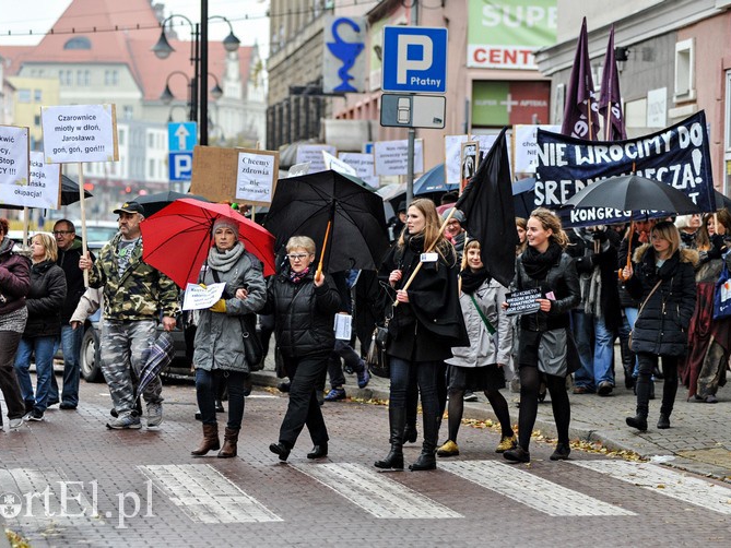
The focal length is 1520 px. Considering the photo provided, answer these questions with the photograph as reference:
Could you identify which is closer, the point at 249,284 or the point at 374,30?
the point at 249,284

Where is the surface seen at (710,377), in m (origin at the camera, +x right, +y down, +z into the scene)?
(3.23, 0.97, 14.18)

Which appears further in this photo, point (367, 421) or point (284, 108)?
point (284, 108)

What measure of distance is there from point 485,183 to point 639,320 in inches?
74.9

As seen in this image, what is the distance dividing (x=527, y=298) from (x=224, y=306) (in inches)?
86.3

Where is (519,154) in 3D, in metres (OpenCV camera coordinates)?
(1.83, -1.42, 18.03)

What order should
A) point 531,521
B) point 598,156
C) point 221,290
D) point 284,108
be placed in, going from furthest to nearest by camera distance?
point 284,108 > point 598,156 > point 221,290 > point 531,521

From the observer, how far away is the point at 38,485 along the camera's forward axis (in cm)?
967

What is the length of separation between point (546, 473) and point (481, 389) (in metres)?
1.06

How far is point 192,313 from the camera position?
11.5 metres

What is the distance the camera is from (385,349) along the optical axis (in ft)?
35.6

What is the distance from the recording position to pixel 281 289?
10927 millimetres

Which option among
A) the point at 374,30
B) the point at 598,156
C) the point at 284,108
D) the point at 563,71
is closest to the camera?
the point at 598,156

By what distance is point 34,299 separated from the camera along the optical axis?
13.7 metres

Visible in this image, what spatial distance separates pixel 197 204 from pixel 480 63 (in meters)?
23.9

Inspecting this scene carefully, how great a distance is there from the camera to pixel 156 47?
3870cm

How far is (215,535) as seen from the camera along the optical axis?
8.07 metres

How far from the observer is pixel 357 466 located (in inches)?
423

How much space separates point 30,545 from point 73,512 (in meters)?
0.92

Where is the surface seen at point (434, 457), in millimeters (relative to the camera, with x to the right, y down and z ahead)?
(484, 1294, 10668)

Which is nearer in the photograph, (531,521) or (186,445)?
(531,521)

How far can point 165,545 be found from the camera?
25.6 ft

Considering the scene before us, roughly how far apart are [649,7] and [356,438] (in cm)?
1080
